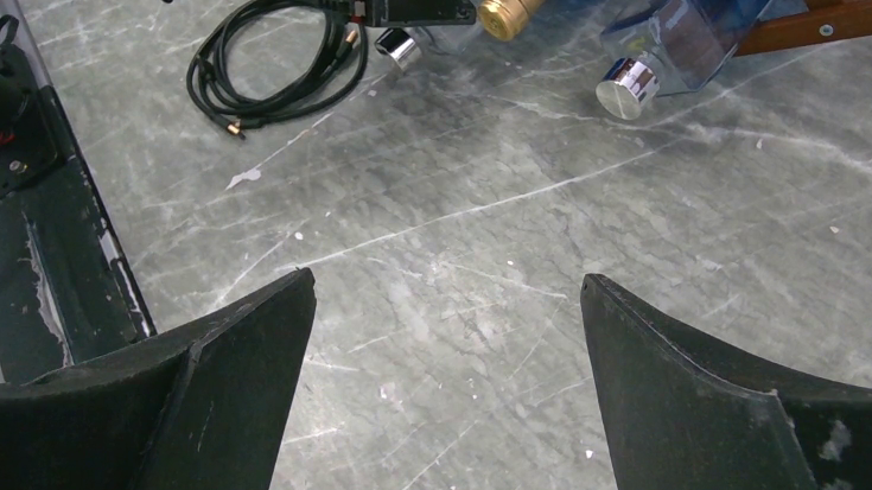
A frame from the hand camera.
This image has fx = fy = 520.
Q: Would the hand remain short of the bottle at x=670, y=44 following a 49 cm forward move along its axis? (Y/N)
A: N
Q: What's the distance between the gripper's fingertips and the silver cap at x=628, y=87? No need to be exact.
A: 22 cm
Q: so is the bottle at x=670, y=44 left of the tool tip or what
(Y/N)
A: N
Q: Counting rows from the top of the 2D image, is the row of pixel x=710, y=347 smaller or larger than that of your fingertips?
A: larger
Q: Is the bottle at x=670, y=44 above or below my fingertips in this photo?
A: above
